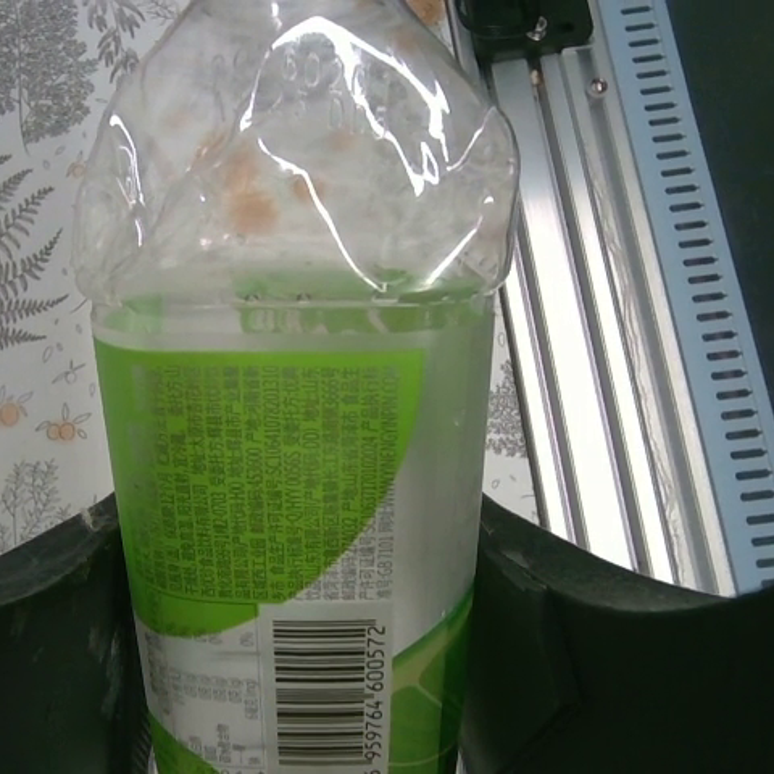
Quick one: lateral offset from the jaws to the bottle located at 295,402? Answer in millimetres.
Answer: Left: 1 mm.
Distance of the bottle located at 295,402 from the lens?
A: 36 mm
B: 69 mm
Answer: B
